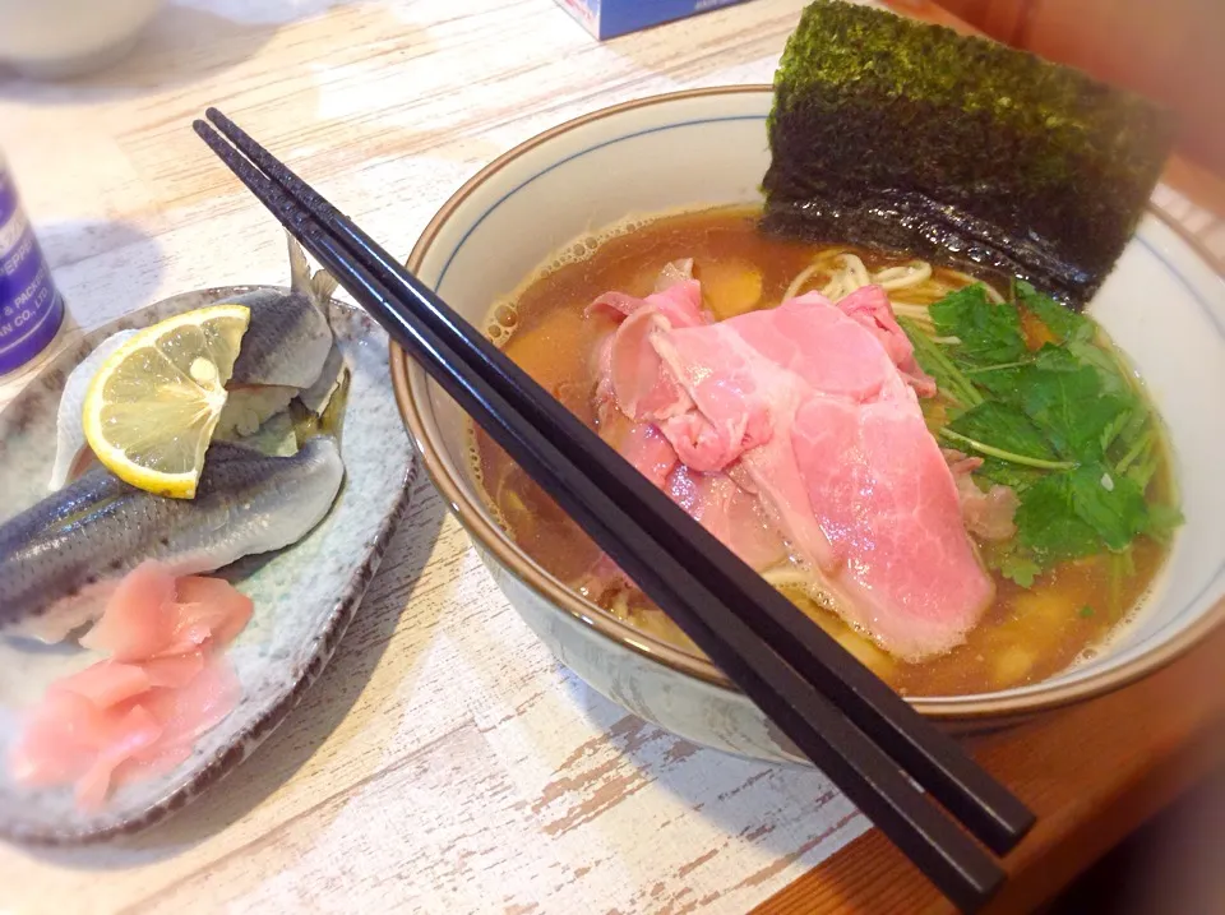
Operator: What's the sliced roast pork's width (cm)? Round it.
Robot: 6
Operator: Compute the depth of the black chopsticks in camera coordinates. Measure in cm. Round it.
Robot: 21
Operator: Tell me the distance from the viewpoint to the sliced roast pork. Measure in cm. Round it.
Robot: 28
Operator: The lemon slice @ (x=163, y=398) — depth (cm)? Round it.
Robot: 32
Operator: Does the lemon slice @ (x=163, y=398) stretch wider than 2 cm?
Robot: yes
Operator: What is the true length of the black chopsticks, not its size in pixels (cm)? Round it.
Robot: 18
